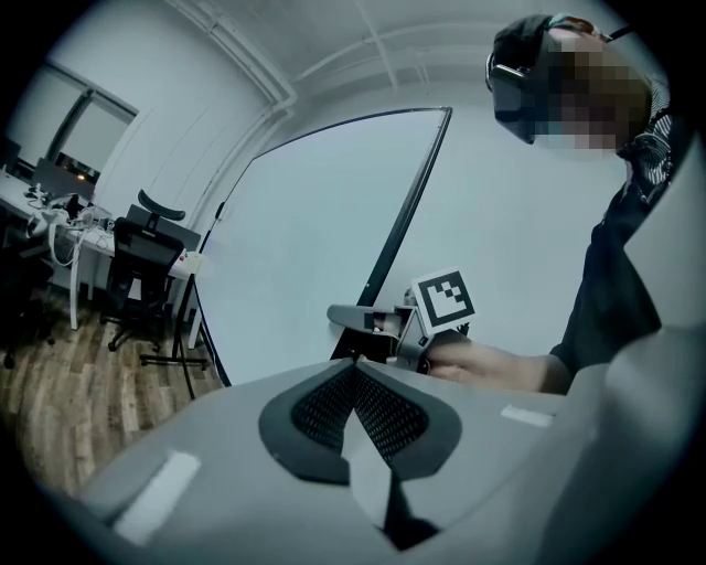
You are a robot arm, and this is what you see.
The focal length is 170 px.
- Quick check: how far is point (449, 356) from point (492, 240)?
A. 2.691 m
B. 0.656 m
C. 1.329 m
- B. 0.656 m
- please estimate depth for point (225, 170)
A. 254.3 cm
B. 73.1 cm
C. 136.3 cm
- C. 136.3 cm
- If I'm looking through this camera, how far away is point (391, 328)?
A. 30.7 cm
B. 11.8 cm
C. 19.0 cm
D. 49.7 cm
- C. 19.0 cm
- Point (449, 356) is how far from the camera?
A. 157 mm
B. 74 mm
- A. 157 mm
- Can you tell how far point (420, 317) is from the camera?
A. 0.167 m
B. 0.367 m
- A. 0.167 m
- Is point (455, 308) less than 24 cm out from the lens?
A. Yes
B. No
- A. Yes
